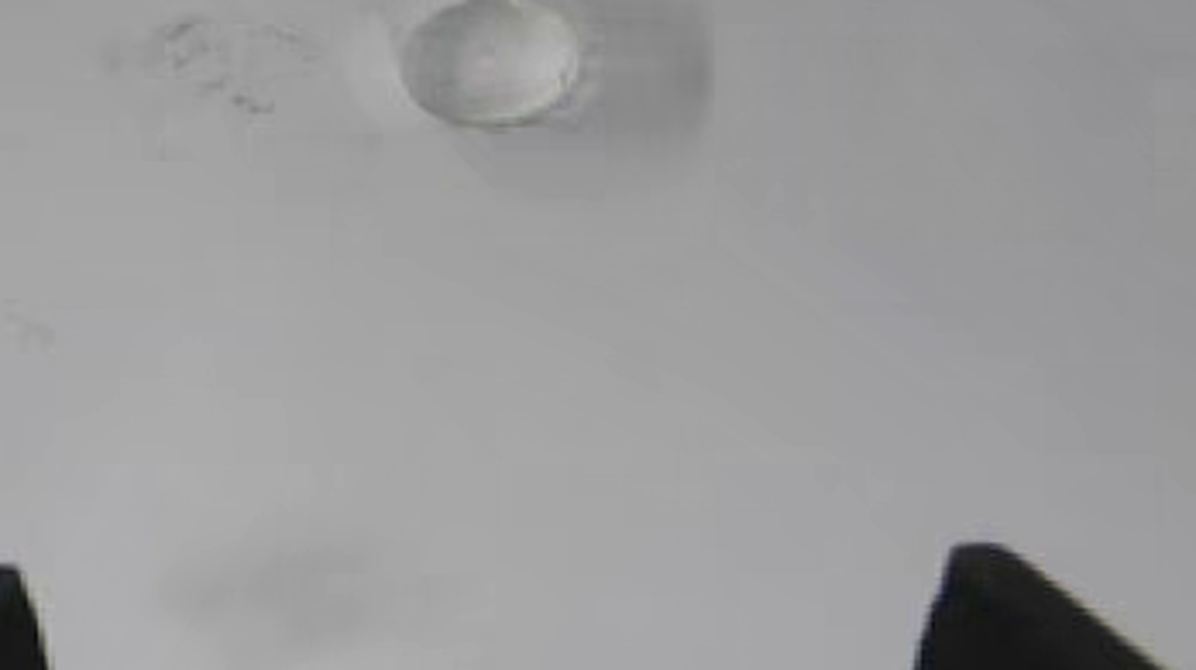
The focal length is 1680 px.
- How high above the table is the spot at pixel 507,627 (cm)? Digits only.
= 0.0
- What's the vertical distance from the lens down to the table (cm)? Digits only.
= 33.2
